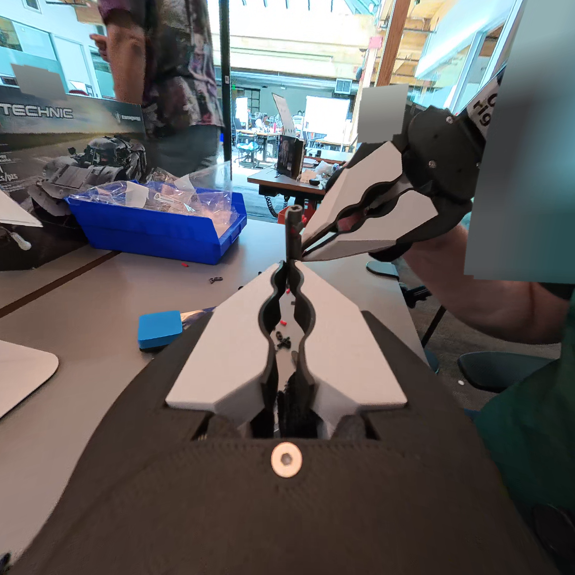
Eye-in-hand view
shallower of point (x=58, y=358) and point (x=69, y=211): Point (x=58, y=358)
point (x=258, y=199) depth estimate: 3.768 m
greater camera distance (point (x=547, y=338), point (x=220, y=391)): Point (x=547, y=338)
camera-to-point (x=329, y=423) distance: 0.072 m
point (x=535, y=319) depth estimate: 0.306 m
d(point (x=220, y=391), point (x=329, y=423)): 0.033 m
